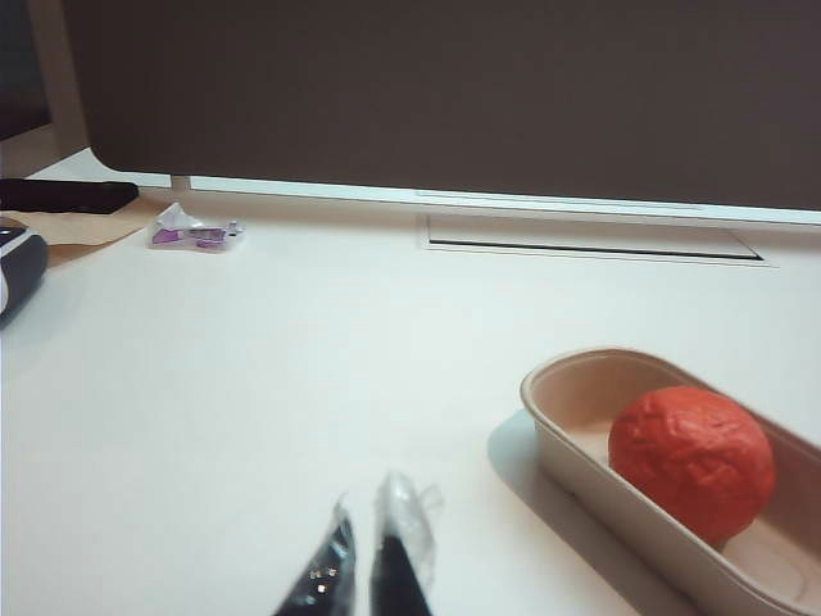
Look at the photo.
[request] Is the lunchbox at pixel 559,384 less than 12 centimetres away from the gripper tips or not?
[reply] no
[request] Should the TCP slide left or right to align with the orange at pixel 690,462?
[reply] right
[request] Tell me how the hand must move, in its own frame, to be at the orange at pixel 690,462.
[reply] right 12.8 centimetres / down 10.6 centimetres / forward 13.1 centimetres
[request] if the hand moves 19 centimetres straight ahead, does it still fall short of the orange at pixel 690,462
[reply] no
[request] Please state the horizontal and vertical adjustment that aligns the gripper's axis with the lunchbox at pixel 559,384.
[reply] right 9.1 centimetres / down 13.1 centimetres
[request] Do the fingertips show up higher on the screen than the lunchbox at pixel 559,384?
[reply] no
